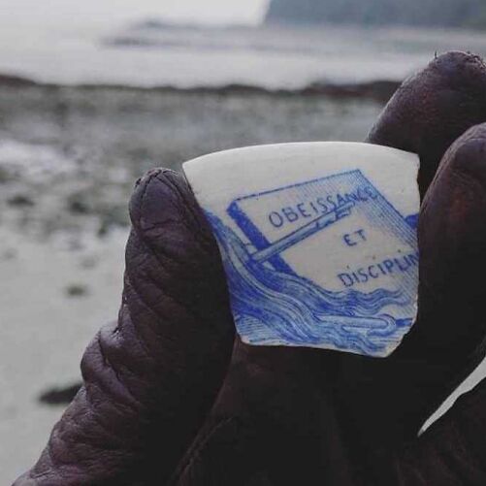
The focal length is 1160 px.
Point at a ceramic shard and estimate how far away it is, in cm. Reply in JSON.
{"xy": [315, 241], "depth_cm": 20.3}
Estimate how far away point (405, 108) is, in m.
0.22
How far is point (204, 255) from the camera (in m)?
0.20
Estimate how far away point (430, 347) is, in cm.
21.4
